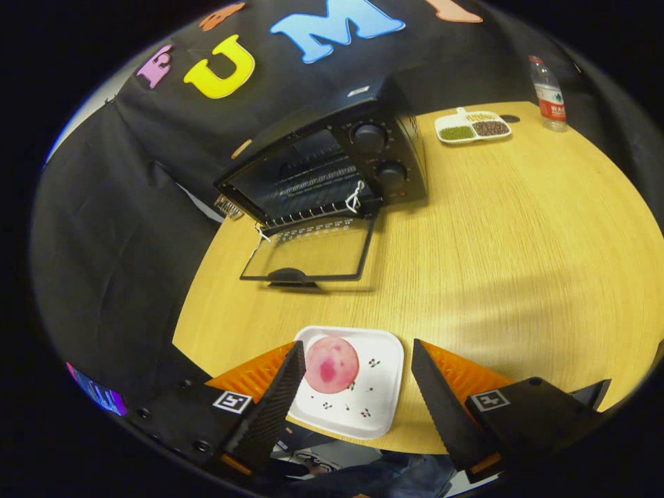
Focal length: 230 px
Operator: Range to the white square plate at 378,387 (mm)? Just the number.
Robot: 193
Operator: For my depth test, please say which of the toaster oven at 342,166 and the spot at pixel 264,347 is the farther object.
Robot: toaster oven at 342,166
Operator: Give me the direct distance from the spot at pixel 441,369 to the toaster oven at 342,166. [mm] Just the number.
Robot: 423
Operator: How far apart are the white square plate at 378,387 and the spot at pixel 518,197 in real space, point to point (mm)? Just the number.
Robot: 322
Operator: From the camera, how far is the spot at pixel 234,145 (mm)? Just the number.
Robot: 761
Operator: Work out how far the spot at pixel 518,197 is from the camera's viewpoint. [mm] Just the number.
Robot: 219
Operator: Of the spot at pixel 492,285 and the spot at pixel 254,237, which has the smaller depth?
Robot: spot at pixel 492,285
